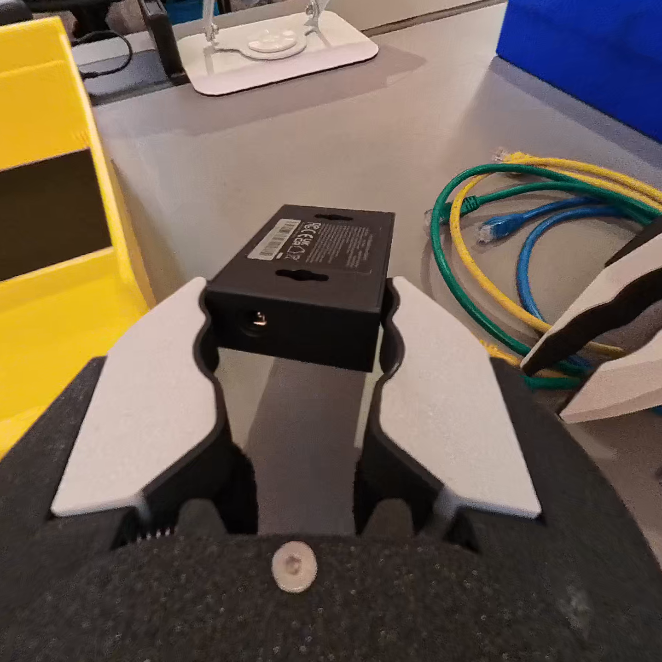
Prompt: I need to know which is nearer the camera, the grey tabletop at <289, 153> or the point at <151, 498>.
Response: The point at <151, 498>.

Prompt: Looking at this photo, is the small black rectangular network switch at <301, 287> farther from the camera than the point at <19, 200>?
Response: No.

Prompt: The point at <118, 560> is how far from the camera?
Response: Approx. 4.9 centimetres.

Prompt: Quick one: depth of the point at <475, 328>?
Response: Approx. 23.7 centimetres.

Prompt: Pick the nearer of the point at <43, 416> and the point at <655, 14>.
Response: The point at <43, 416>.

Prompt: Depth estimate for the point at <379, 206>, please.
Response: Approx. 29.2 centimetres.

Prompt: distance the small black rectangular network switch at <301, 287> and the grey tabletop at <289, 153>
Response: Approx. 26.7 centimetres.

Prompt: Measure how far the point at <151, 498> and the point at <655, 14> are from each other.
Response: Approx. 45.3 centimetres.

